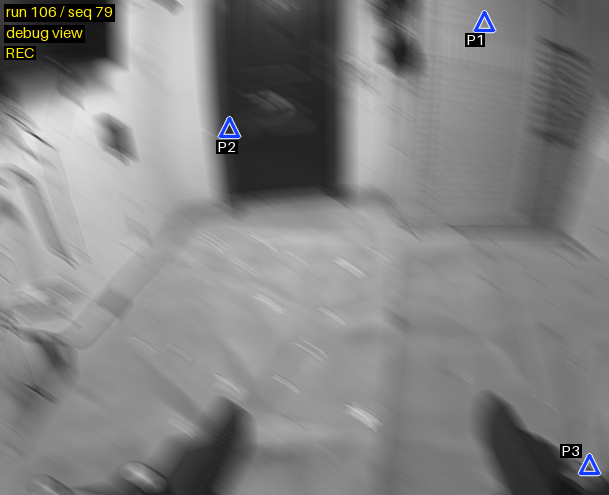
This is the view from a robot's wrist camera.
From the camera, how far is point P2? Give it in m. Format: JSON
{"estimate_m": 2.34}
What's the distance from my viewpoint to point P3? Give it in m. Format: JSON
{"estimate_m": 0.11}
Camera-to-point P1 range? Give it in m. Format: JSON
{"estimate_m": 1.46}
